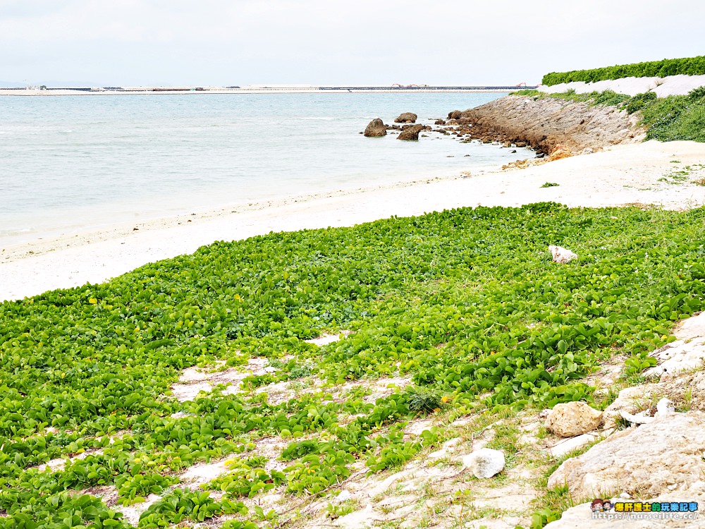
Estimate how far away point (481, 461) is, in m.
5.20
